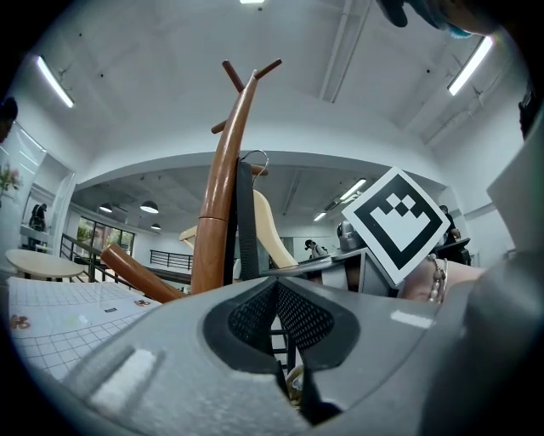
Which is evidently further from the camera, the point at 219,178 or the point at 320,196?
the point at 320,196

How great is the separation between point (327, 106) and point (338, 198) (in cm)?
279.2

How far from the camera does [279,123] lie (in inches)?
50.45

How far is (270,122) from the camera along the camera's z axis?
1282mm

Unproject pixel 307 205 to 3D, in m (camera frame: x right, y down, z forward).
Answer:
(1.284, -0.385, 4.610)

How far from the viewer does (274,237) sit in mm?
165

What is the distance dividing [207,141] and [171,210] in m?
5.16

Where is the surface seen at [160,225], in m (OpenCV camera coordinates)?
(-5.253, 0.430, 4.882)

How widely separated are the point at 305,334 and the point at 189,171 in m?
4.07

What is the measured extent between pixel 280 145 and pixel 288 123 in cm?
40.2

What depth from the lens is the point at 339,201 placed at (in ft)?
12.32

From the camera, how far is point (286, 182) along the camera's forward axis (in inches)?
135.92

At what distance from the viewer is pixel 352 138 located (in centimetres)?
127.1

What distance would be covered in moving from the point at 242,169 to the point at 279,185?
11.536 ft

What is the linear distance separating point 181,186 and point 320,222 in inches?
212.15

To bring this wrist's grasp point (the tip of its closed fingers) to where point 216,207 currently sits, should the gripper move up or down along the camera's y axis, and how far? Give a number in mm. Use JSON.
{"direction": "up", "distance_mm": 62}

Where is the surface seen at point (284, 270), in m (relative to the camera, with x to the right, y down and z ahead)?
(0.012, 0.053, 0.119)

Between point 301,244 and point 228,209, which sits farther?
point 301,244

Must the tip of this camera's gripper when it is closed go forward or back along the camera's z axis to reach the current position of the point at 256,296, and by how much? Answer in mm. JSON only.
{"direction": "back", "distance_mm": 32}

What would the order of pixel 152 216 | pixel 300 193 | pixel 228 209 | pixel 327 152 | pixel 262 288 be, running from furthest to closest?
1. pixel 152 216
2. pixel 300 193
3. pixel 327 152
4. pixel 228 209
5. pixel 262 288

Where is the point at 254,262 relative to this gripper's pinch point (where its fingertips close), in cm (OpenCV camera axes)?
(-2.7, -0.3, 2.3)

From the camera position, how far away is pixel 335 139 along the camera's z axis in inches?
48.89

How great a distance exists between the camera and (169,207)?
14.741 ft

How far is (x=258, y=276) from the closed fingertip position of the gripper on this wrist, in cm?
3.6

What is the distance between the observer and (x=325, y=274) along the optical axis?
0.315 feet

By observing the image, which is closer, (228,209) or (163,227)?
(228,209)

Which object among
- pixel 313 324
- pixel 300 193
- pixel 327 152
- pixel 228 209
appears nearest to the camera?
pixel 313 324
